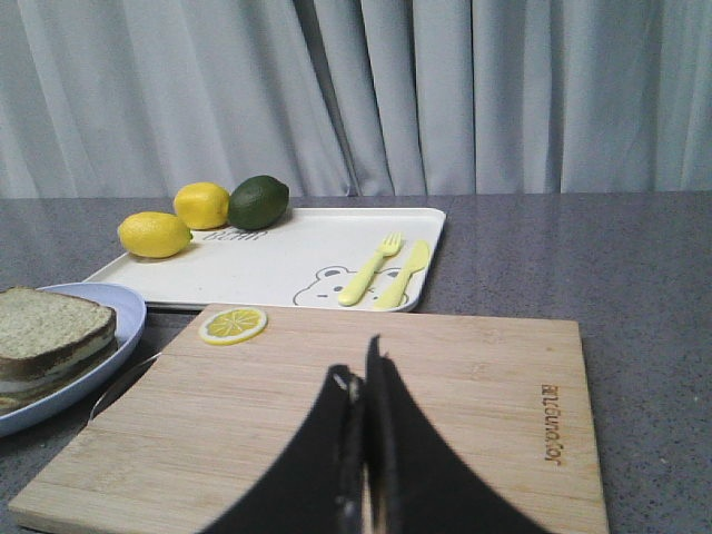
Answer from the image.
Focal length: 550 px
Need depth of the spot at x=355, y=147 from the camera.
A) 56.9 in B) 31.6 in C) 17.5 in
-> B
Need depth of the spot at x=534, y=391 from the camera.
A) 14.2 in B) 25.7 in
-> A
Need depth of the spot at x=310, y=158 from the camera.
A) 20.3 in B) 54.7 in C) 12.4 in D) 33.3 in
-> D
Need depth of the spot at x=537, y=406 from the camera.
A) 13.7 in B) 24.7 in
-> A
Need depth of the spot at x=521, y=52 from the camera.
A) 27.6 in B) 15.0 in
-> A
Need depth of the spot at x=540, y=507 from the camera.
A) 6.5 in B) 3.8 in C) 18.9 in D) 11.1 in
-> D
